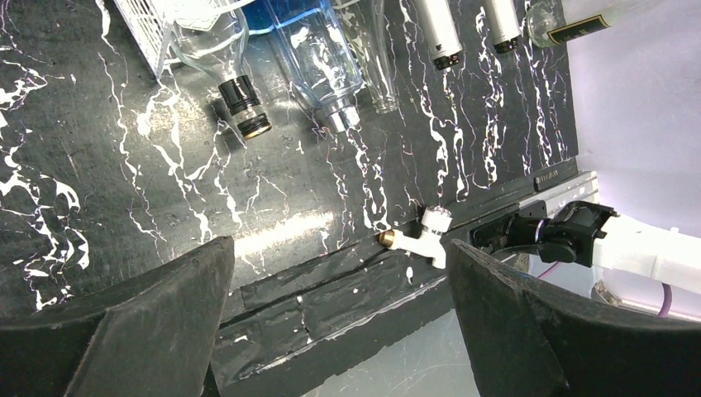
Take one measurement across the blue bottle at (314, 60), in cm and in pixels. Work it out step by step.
True size ~ 6.2 cm
Edges: (290, 71), (348, 47)
Size in the image = sqrt((348 - 290)**2 + (71 - 47)**2) = 63 px
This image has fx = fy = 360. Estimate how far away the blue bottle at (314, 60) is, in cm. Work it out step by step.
Depth = focal length * true size / size in the image = 360 * 6.2 / 63 = 35.4 cm
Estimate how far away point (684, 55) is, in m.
0.58
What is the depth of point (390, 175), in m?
0.48
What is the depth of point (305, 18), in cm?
33.4
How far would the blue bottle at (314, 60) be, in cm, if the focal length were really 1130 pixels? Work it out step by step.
Depth = focal length * true size / size in the image = 1130 * 6.2 / 63 = 111.2 cm
